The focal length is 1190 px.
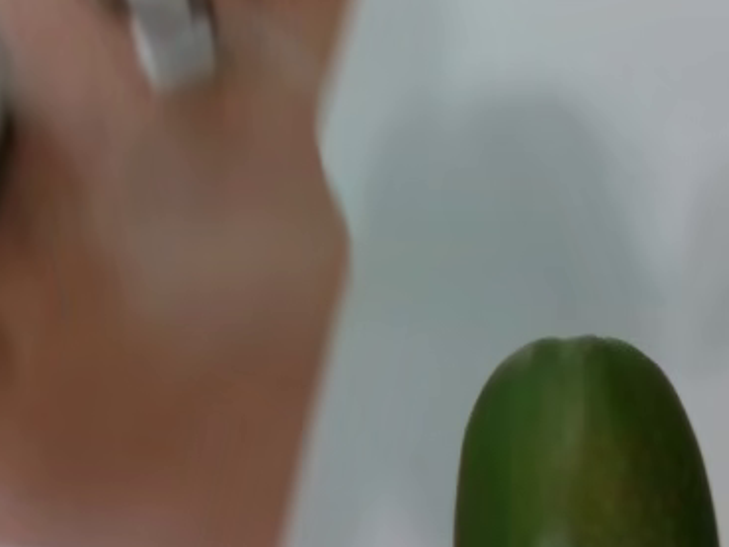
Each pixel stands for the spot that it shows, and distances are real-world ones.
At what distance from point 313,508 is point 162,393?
73.7cm

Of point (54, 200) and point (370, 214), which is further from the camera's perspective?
point (54, 200)

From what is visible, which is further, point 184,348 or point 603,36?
point 184,348

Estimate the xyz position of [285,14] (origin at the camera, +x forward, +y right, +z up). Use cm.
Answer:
(129.1, -8.5, 28.0)

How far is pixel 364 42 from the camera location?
42.9cm

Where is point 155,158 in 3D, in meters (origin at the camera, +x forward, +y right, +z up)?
(1.205, -0.212, 0.116)

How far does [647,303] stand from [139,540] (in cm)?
72.5

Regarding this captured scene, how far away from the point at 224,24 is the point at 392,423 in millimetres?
1015

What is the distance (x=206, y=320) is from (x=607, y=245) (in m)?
0.761

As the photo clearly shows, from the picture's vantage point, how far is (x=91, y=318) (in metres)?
1.108

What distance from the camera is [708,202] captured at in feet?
1.207

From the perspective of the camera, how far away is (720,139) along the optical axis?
0.379 meters

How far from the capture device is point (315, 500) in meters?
0.342

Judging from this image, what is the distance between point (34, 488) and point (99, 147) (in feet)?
1.224

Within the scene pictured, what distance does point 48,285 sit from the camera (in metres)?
1.133

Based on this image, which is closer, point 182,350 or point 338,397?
point 338,397

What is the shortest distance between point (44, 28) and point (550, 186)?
1.060 metres

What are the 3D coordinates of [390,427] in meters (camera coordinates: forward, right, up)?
(0.346, 0.007, -0.045)

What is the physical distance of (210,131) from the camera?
47.90 inches

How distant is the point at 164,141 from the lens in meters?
1.217

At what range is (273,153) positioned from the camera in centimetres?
118.9
